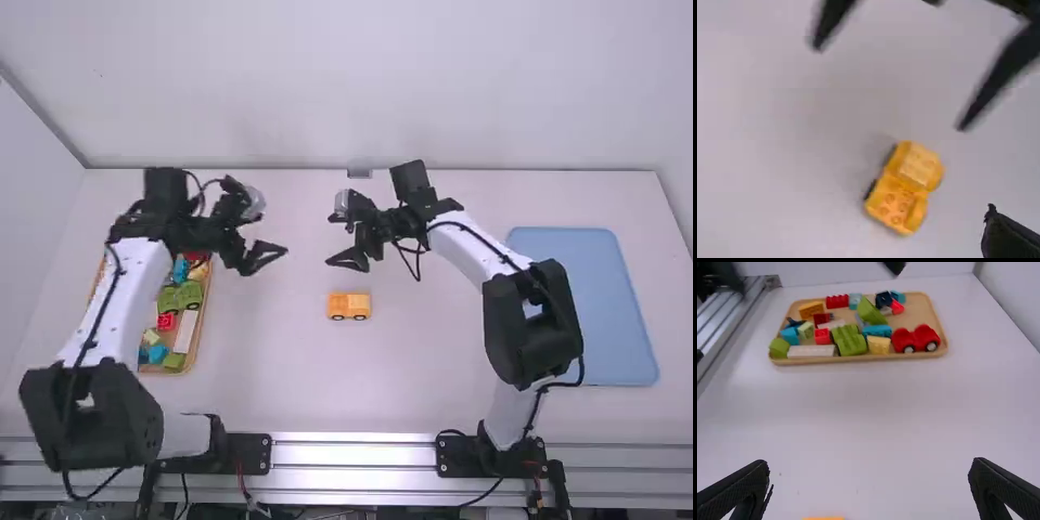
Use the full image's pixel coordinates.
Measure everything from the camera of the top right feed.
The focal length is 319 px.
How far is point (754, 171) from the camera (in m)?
0.345
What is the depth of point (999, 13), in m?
0.520
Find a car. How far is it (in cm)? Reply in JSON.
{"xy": [904, 187], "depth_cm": 33.3}
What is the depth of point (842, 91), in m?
0.408
